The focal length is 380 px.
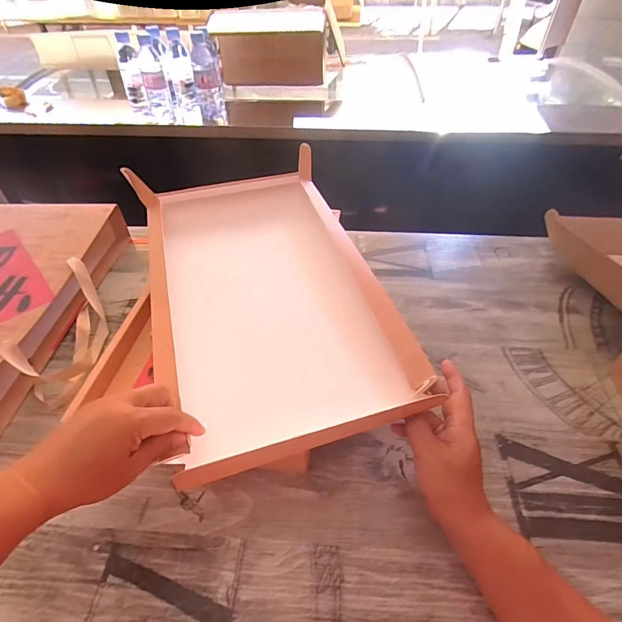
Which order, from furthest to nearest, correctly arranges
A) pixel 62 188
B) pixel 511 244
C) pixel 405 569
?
pixel 62 188 > pixel 511 244 > pixel 405 569

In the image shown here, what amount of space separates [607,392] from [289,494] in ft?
1.457

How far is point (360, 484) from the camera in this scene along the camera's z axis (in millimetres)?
435

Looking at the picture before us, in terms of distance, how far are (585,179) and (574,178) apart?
0.032m

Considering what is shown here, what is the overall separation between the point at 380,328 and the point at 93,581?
1.327 feet

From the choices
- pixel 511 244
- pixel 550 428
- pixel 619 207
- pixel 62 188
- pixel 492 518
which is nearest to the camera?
pixel 492 518

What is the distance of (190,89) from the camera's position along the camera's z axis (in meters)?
1.012

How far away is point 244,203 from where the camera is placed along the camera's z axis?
2.279ft

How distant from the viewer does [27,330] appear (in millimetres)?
532

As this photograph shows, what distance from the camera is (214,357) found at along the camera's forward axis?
0.493m

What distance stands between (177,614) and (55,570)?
136mm

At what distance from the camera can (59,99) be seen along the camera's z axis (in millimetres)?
1317

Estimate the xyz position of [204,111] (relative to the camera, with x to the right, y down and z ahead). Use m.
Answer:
(-0.287, -0.536, 1.027)

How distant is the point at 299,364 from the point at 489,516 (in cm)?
26.2

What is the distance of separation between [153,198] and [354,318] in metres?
0.428

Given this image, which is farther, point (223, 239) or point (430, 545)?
point (223, 239)

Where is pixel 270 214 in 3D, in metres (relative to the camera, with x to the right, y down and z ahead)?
(-0.071, -0.169, 0.668)

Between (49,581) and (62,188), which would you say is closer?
(49,581)

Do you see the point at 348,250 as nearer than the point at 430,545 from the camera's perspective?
No

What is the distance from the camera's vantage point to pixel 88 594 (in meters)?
0.367

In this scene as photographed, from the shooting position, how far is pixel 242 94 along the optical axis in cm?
112.9

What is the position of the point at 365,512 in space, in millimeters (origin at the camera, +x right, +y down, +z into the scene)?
(59, 217, 413)

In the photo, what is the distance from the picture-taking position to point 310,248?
0.592 meters
